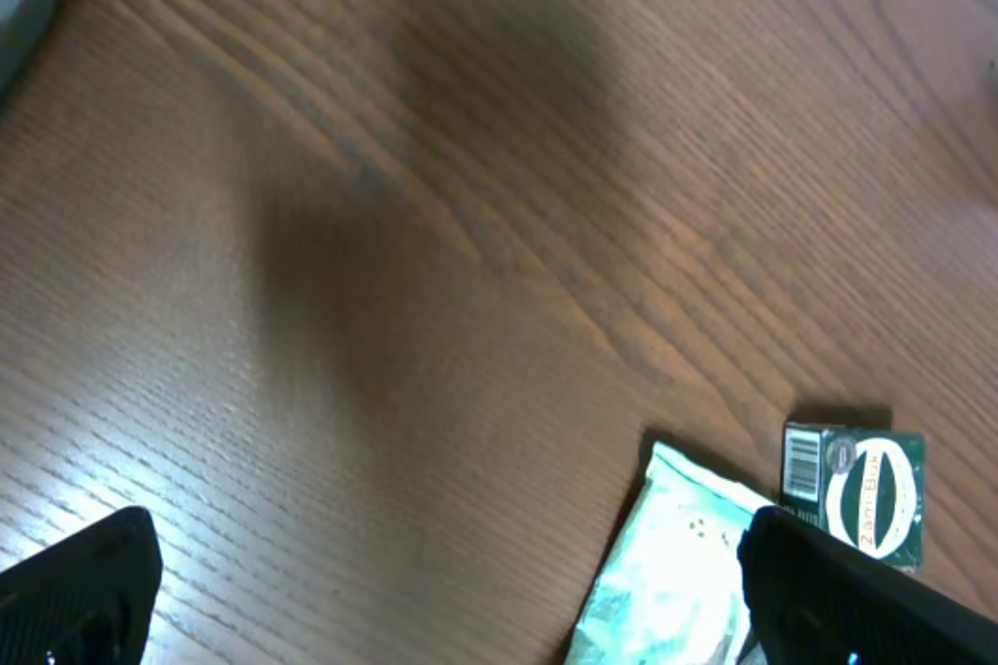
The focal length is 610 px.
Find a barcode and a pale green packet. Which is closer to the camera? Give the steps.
Barcode: pixel (801, 470), depth ≈ 27.9 cm
Pale green packet: pixel (668, 611), depth ≈ 24.0 cm
Compare the depths: 24.0 < 27.9
Closer to the camera: pale green packet
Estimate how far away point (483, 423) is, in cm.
24.8
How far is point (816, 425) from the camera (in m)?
0.295
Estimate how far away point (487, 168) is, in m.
0.248
